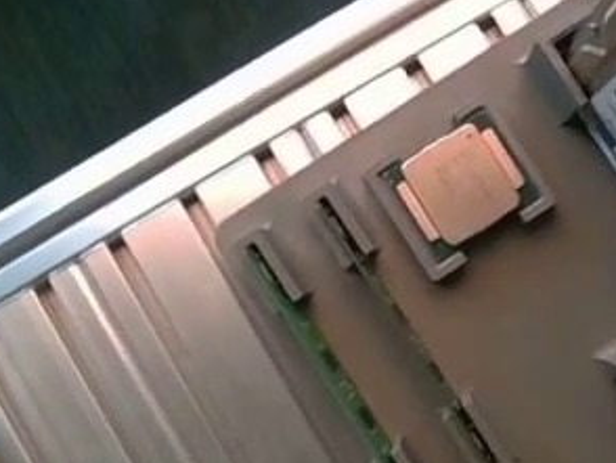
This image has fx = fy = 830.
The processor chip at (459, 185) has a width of 5.0 cm.
